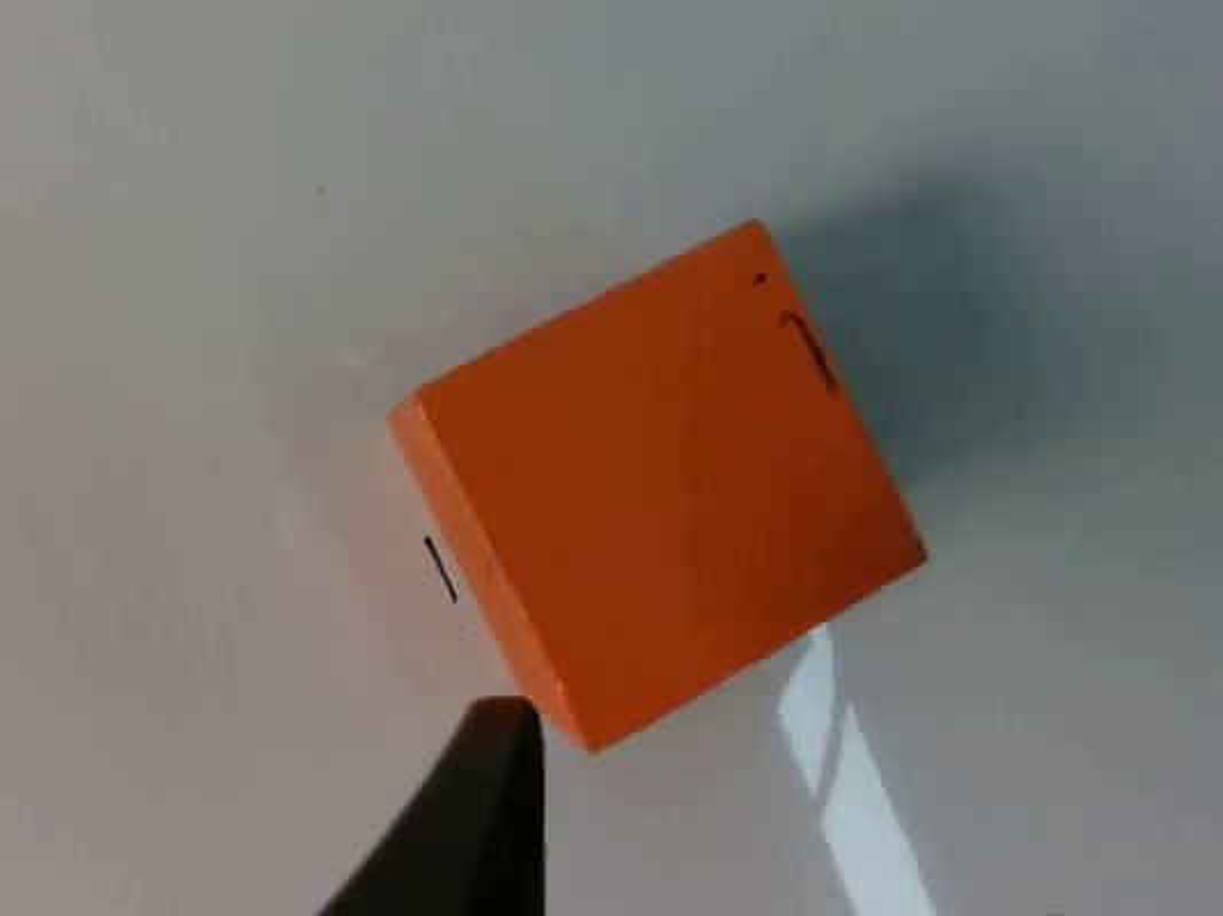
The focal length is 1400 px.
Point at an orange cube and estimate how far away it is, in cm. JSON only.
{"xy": [659, 490], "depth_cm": 17.7}
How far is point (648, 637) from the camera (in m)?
0.175
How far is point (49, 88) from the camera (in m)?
0.222
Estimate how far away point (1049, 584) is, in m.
0.247
